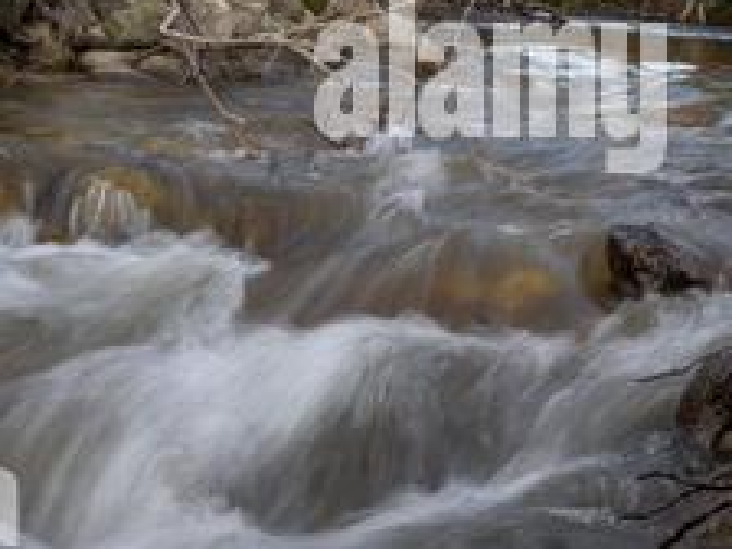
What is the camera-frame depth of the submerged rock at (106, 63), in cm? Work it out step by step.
Edges: (78, 63), (133, 63)
Real size across the view ~ 26.9 cm
Apparent size = 133 - 78 = 55 px
Focal length ~ 1590 px
Distance from the camera = focal length * real size / apparent size = 1590 * 26.9 / 55 = 777.7 cm
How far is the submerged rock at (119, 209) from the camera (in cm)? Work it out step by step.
Edges: (69, 203), (160, 203)
Real size across the view ~ 31.9 cm
Apparent size = 160 - 69 = 91 px
Distance from the camera = focal length * real size / apparent size = 1590 * 31.9 / 91 = 557.4 cm
